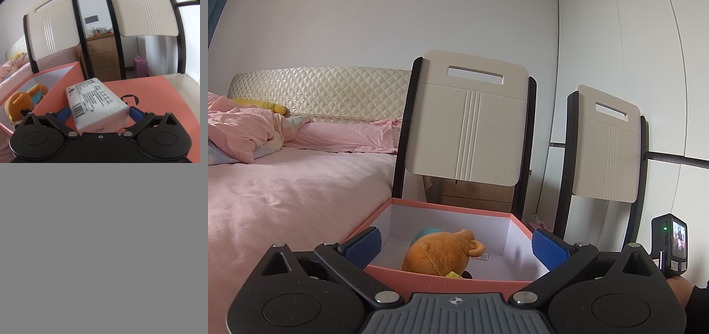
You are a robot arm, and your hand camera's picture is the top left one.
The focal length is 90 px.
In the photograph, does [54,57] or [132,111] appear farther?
[54,57]

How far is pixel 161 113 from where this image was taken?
0.161 m

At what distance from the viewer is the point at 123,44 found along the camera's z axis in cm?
112.9

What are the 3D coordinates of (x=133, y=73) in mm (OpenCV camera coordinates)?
(436, -139, 1202)

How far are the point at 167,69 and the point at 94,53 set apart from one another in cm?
62.3

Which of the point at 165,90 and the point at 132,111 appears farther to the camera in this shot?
the point at 165,90

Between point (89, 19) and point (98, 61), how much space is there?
0.657 m

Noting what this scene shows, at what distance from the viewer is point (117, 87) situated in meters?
0.281

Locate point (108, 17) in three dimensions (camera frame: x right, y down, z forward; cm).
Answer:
(8.8, -84.4, 96.5)

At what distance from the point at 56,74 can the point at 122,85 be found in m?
0.286

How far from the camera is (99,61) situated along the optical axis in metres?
0.843

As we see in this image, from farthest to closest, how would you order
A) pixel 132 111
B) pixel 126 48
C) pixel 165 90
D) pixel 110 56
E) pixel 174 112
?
pixel 126 48 > pixel 110 56 > pixel 165 90 > pixel 174 112 > pixel 132 111

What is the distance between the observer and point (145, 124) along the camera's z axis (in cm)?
6.8

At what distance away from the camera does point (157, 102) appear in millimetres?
191

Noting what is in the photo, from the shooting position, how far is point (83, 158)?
0.121 feet

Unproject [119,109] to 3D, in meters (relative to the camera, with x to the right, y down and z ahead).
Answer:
(0.023, 0.031, 0.112)

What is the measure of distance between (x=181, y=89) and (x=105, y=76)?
0.732 meters

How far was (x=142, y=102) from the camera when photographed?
0.681 feet

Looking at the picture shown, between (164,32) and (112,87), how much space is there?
0.322m

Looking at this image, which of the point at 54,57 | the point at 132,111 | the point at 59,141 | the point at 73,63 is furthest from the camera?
the point at 54,57

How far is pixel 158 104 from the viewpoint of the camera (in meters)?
0.184

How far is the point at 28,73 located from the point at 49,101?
37.8cm

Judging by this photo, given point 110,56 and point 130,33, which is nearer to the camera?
point 130,33
